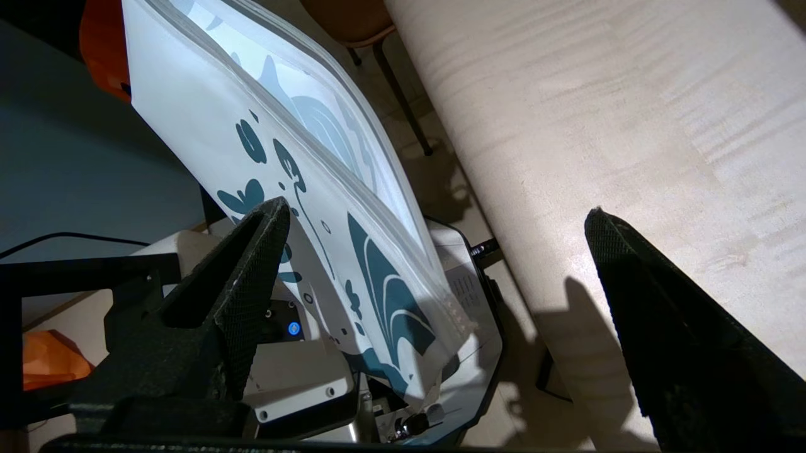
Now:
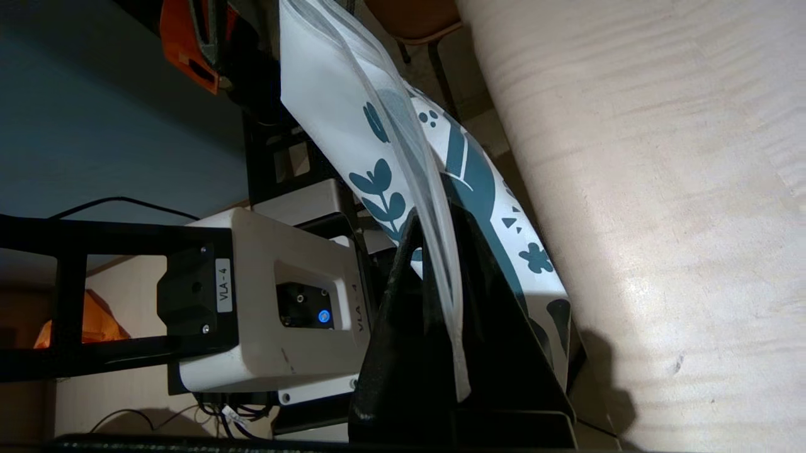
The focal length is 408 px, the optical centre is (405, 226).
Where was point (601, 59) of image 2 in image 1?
[524, 47]
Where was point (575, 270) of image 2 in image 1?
[520, 255]
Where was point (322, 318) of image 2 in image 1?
[292, 331]
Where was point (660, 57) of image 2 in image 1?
[578, 41]
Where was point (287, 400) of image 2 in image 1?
[265, 417]
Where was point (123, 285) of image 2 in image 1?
[92, 322]
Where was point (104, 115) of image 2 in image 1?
[44, 148]
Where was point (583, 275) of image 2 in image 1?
[528, 259]
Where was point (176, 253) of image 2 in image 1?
[121, 284]
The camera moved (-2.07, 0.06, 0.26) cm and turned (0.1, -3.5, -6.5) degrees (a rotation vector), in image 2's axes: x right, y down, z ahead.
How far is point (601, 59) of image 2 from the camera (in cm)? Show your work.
Match in image 1: (524, 47)
Lens distortion: small
Without the rotation = (524, 47) rotated by (-0.1, 3.5, 6.5) degrees = (571, 60)
Disparity in x = 571 - 601 = -30 px
Pixels from centre = 571 - 405 = 166 px
Depth = (focal length * move right - pixels from centre * move ahead) / disparity = (408 * (-2.07) - 166 * 0.26) / (-30) = (-844.56 - 43.16) / (-30) = -887.72 / (-30) = 29.6 cm
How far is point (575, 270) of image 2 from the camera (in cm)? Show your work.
Match in image 1: (520, 255)
Lens distortion: small
Without the rotation = (520, 255) rotated by (-0.1, 3.5, 6.5) degrees = (543, 271)
Disparity in x = 543 - 575 = -32 px
Pixels from centre = 543 - 405 = 138 px
Depth = (focal length * move right - pixels from centre * move ahead) / disparity = (408 * (-2.07) - 138 * 0.26) / (-32) = (-844.56 - 35.88) / (-32) = -880.44 / (-32) = 27.5 cm
